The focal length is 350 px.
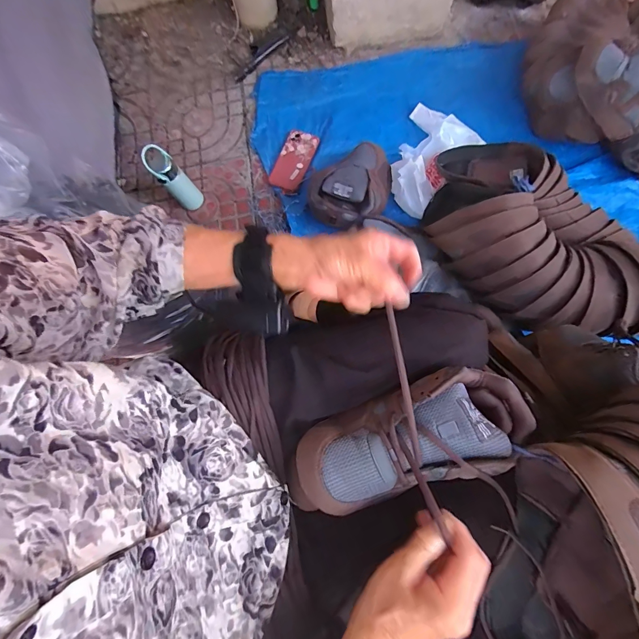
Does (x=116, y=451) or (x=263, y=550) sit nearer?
(x=116, y=451)

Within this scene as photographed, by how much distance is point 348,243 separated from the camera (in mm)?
310

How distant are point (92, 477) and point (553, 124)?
3.308ft

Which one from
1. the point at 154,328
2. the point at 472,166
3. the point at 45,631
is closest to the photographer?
the point at 45,631

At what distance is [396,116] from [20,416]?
0.978 metres

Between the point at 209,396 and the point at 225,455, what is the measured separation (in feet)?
0.206

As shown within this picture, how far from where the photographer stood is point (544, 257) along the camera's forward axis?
1.914ft

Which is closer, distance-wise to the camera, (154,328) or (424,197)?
(154,328)

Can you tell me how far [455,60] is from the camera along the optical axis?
3.003 ft

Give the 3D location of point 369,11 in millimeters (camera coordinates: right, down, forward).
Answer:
(129, -792, 883)

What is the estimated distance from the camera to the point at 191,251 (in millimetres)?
316

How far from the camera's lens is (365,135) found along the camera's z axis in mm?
893

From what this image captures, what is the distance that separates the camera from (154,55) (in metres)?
1.085

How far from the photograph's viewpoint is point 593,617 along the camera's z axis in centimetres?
29.3

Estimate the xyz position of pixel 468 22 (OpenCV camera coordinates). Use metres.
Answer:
(0.430, -0.856, 0.978)

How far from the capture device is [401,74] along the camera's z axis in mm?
919

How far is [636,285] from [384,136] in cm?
64.3

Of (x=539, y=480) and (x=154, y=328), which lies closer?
(x=539, y=480)

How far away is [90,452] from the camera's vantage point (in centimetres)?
23.2

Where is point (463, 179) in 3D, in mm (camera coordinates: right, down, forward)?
(296, -287, 705)

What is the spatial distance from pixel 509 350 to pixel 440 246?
262 millimetres

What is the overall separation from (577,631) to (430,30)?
122.2 cm

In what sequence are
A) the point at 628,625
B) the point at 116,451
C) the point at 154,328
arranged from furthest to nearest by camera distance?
the point at 154,328, the point at 628,625, the point at 116,451
